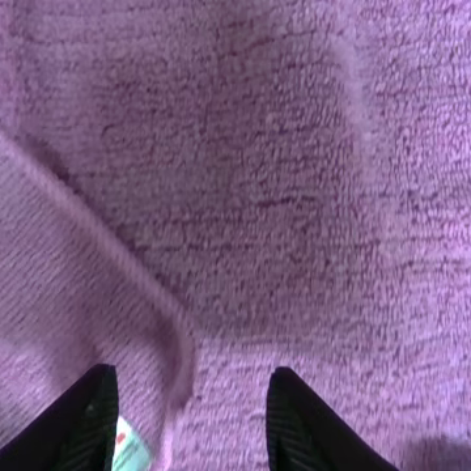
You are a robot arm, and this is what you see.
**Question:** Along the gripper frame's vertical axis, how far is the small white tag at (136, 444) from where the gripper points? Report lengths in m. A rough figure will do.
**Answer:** 0.04 meters down.

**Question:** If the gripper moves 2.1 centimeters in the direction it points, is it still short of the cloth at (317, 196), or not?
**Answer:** Yes.

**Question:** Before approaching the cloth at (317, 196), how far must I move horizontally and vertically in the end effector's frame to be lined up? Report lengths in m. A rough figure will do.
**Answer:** 0.04 meters right, 0.03 meters up.

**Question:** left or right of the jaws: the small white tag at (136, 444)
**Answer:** Left.

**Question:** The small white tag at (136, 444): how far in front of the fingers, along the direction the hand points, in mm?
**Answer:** 16 millimeters.

